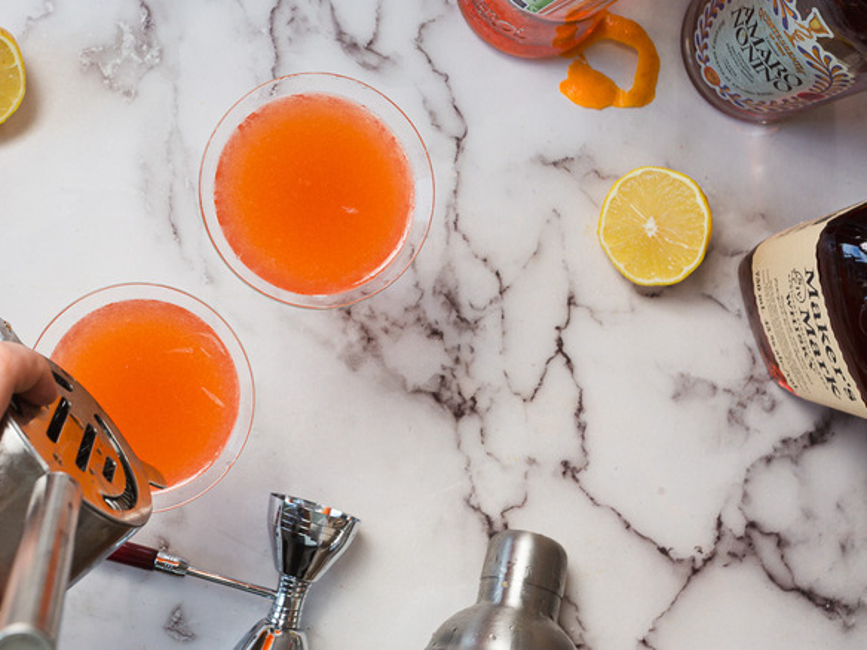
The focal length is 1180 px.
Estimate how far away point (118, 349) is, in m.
0.48
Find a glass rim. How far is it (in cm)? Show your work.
Position in the image: (389, 122)
Edges: (217, 122), (425, 238)
Size in pixels = √((425 − 217)² + (238 − 122)²) = 238 px
Actual size ≈ 10.0 cm
Distance from the camera = focal length × actual size / size in pixels = 1180 × 10.0 / 238 = 49.6 cm
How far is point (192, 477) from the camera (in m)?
0.48
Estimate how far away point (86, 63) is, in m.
0.52
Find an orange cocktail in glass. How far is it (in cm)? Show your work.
Position in the image: (315, 189)
Edges: (232, 109), (401, 272)
Size in pixels = √((401 − 232)² + (272 − 109)²) = 235 px
Actual size ≈ 9.6 cm
Distance from the camera = focal length × actual size / size in pixels = 1180 × 9.6 / 235 = 48.2 cm
